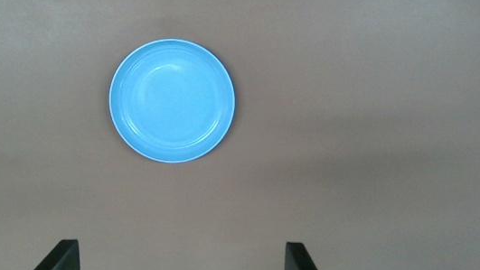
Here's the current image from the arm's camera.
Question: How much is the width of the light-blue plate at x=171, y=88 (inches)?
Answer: 8 in

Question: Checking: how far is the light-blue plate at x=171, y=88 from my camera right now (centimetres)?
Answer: 57 cm

